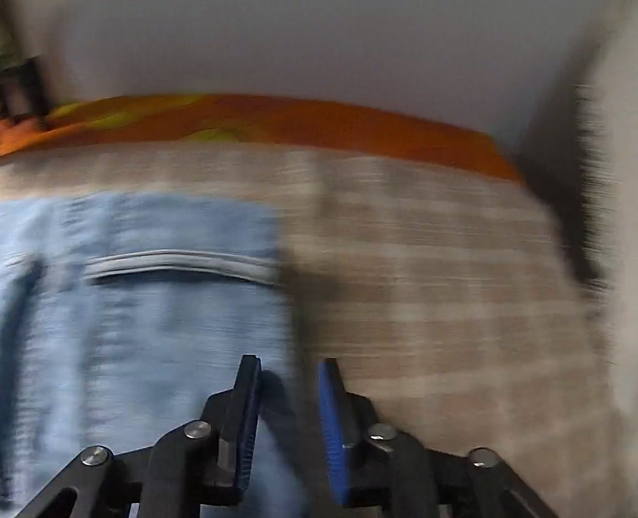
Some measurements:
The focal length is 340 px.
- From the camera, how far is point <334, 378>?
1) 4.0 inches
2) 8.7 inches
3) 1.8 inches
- 1
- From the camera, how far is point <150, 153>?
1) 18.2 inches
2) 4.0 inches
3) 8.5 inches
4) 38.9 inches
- 3
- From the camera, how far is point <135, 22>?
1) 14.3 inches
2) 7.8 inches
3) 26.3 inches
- 2
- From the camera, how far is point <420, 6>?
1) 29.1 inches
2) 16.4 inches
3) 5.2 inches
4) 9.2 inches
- 4
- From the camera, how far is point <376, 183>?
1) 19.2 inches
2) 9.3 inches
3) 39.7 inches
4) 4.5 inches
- 2
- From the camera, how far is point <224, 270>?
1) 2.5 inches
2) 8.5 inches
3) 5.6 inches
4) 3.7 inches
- 3
